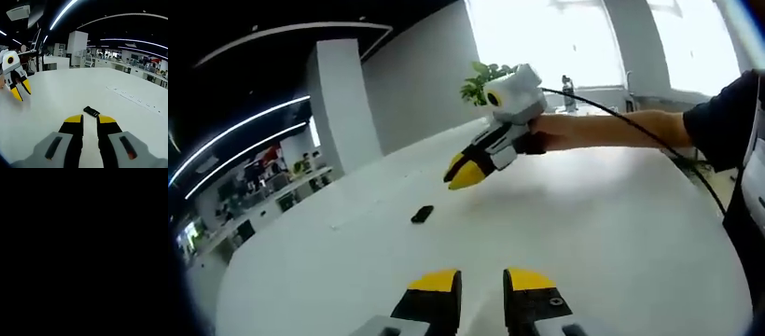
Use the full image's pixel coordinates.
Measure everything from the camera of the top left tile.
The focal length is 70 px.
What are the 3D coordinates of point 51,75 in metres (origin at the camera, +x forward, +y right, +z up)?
(0.469, -0.222, 0.058)

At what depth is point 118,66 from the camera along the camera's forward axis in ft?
8.941

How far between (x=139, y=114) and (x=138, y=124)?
4.6cm

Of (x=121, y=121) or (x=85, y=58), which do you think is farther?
(x=85, y=58)

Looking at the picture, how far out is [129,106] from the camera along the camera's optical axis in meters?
0.216

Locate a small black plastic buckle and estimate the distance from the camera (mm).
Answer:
[91, 111], 184 mm

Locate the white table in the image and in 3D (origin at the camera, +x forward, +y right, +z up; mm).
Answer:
(66, 91), at (297, -70, -29)

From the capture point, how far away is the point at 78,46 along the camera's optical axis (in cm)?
427.7

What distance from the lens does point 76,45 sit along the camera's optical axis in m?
4.164

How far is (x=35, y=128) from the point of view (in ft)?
0.401

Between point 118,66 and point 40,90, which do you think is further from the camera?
point 118,66

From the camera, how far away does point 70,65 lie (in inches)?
181.67

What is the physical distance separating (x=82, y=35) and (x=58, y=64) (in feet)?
10.960

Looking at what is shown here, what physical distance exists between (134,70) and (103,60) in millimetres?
1327

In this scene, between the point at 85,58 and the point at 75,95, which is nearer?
the point at 75,95

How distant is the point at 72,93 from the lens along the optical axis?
28.9 cm

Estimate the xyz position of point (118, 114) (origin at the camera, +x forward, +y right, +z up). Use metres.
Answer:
(0.183, 0.097, -0.090)

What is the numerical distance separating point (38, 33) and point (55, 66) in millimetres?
1521

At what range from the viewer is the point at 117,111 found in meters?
0.198
